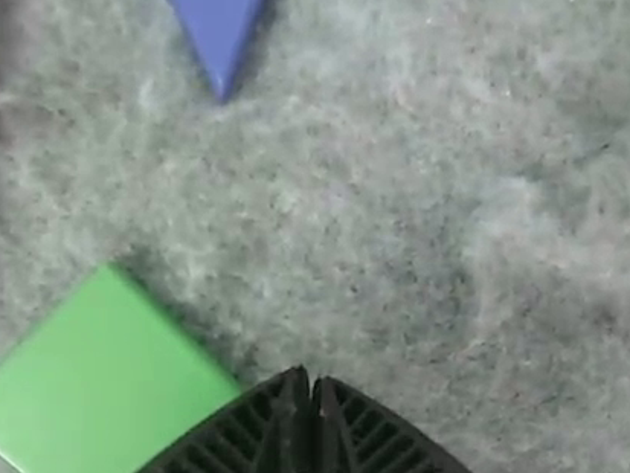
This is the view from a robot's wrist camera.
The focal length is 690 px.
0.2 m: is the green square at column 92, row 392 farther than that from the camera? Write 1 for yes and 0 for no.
0
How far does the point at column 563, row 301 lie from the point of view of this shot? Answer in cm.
13.1 cm
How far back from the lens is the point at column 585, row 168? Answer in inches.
5.2 in
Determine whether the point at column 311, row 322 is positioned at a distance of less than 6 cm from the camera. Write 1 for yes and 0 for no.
0
